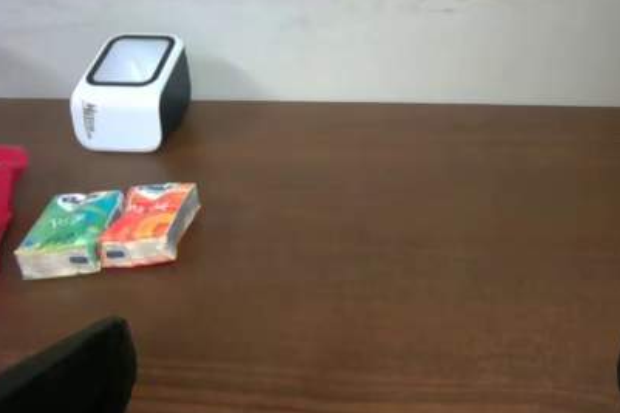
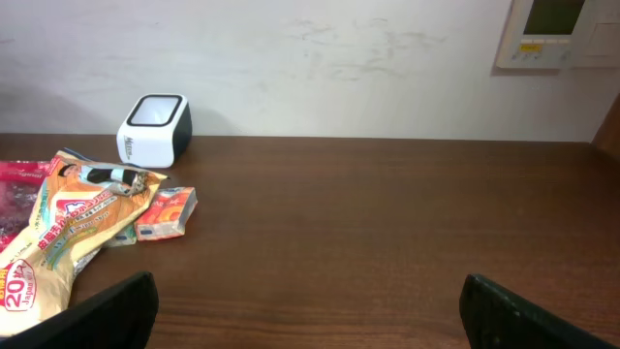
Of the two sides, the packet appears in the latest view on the left.
